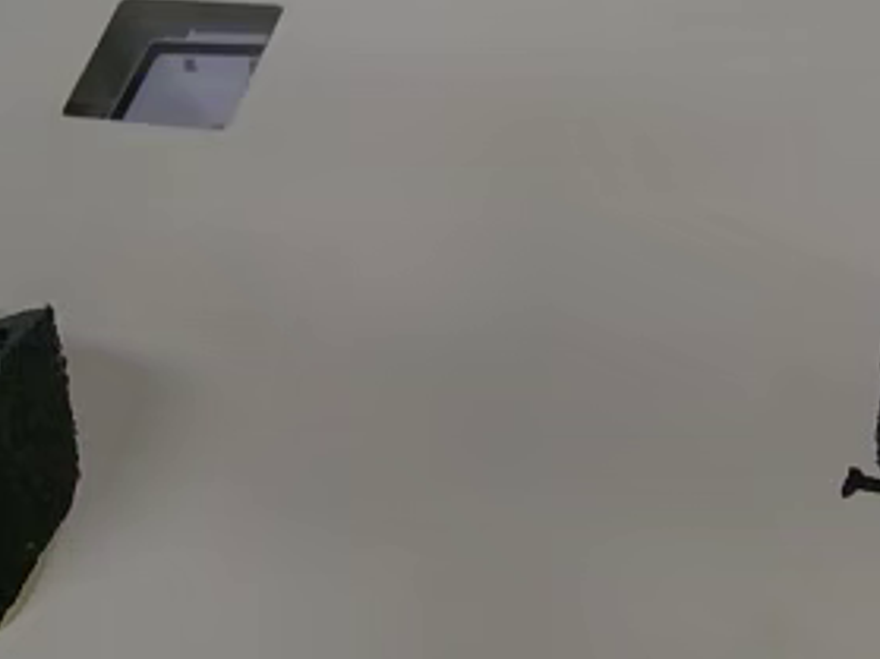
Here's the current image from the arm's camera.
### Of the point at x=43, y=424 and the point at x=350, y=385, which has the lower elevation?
point at x=350, y=385

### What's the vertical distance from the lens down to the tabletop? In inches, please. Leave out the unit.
10.8

